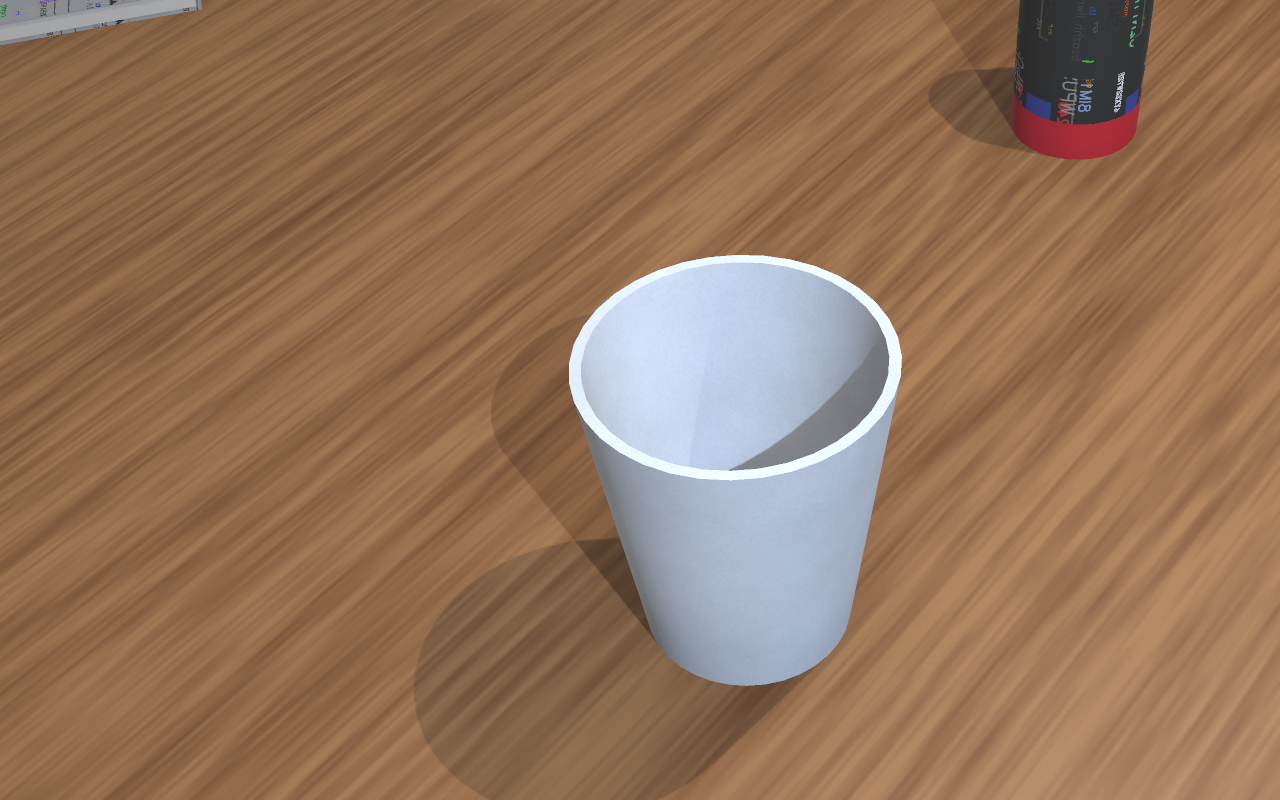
Operator: Depth to the point at (1059, 129), please. Use m.
Robot: The camera is 0.626 meters from the point at (1059, 129).
Operator: What distance separates the cup @ (732, 405) from the camera, in m?
Robot: Depth: 0.488 meters.
Operator: Which one is less deep in the scene, the point at (766, 210) or the point at (962, 502)?
Robot: The point at (962, 502), it seems.
Operator: So how far away from us is the point at (830, 206) in this picture, in m?
Robot: It's roughly 0.625 meters from the lens.
Operator: Less than 0.2 meters between the lens and the point at (569, 425)?
Robot: no
